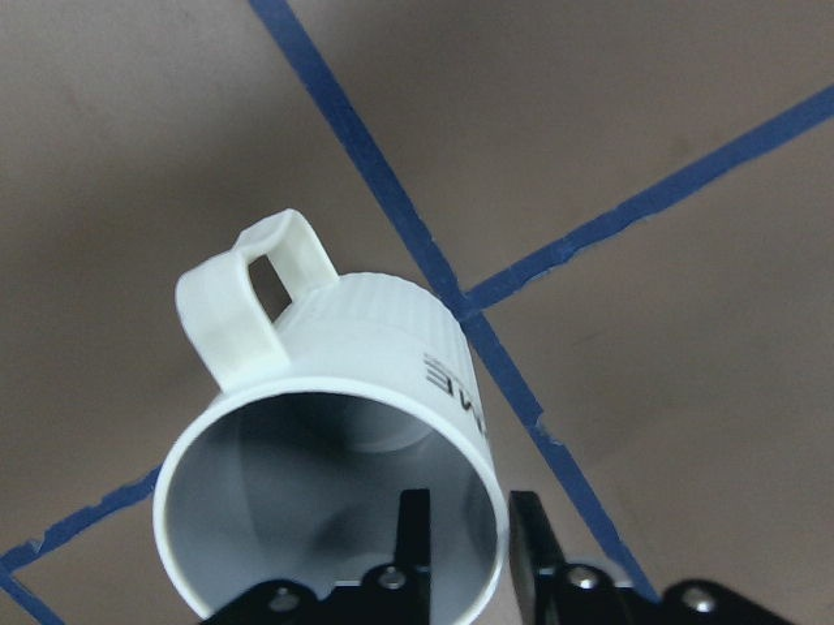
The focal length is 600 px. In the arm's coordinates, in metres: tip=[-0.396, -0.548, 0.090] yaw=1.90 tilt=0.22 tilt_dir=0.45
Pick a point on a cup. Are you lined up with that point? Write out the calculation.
Cup: at (345, 406)
Spot straight below the gripper: (466, 523)
Error right in the picture ≈ -0.040 m
Error up in the picture ≈ -0.003 m
Picture right, in the arm's axes = (cos(yaw), sin(yaw)) = (cos(1.90), sin(1.90)) = (-0.323, 0.946)
Picture up, in the arm's axes = (-sin(yaw), cos(yaw)) = (-0.946, -0.323)
Move = error right × picture right + error up × picture up = -0.040 × (-0.323, 0.946) + (-0.003) × (-0.946, -0.323) = (0.016, -0.037) m
Goal = tip + move = (-0.396, -0.548) + (0.016, -0.037) = (-0.380, -0.585) m
Distance to move = √(0.016² + (-0.037)²) = 0.040 m
Lined up (within 0.02 m)? 0.040 ≥ 0.02, so no
